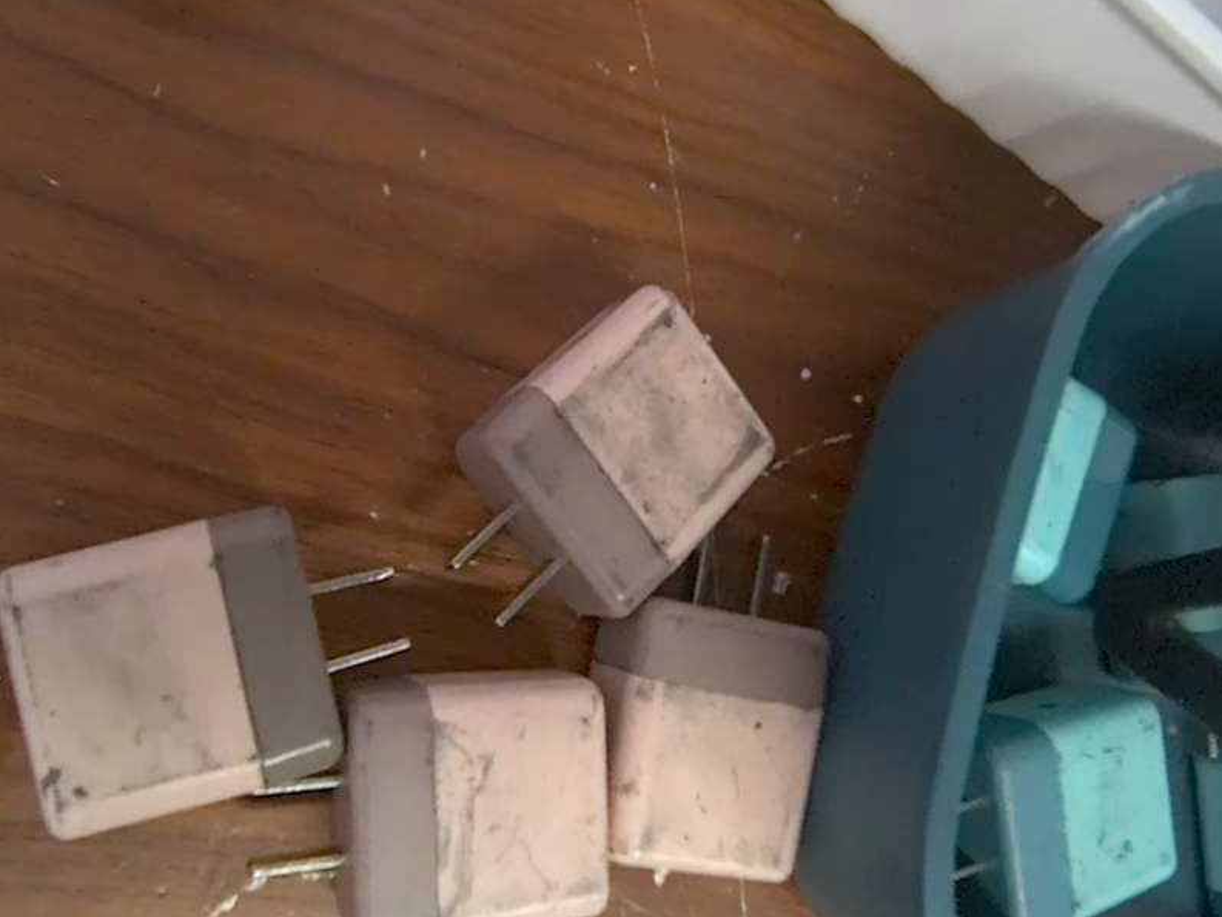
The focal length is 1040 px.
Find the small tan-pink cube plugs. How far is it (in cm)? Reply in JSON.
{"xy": [168, 668], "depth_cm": 15.9}
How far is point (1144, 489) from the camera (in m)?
0.25
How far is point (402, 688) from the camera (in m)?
0.17
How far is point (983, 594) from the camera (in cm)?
16.6
